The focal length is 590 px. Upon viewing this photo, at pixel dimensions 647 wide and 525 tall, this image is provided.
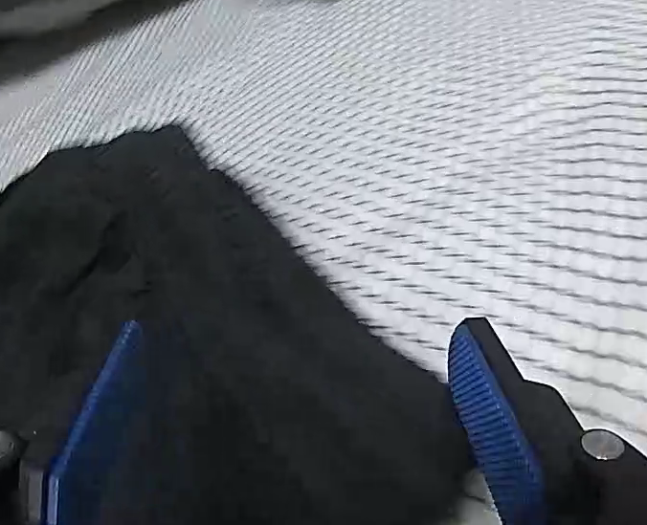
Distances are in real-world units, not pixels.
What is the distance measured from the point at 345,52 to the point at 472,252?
7.02 inches

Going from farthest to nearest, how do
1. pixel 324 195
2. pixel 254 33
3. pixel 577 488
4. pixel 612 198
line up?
pixel 254 33
pixel 324 195
pixel 612 198
pixel 577 488

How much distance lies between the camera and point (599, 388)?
187 mm

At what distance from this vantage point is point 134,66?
0.46 m

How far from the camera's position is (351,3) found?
1.267 feet

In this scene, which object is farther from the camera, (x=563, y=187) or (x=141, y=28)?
(x=141, y=28)

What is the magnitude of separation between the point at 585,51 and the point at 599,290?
149mm

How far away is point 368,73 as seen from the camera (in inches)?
13.22

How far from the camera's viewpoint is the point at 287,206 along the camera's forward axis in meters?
0.30

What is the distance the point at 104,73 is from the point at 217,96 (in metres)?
0.16

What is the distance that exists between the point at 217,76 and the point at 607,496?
0.38m

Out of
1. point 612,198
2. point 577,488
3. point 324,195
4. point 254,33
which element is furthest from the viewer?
point 254,33

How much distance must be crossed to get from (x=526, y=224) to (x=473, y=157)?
49 millimetres

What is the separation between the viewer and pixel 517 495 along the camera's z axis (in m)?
0.08

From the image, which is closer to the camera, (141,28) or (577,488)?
(577,488)

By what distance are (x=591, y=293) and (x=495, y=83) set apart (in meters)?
0.14

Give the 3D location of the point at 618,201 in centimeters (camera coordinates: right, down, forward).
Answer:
(12.5, -2.2, 22.6)

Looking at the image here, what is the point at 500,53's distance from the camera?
0.31m

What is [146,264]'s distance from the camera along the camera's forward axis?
0.24m

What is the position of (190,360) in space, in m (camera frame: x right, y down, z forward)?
(-0.047, 0.036, 0.206)

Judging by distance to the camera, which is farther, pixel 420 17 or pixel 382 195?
pixel 420 17

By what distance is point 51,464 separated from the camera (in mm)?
78

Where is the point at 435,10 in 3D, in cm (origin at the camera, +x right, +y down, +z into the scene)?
(7.4, -16.1, 35.0)
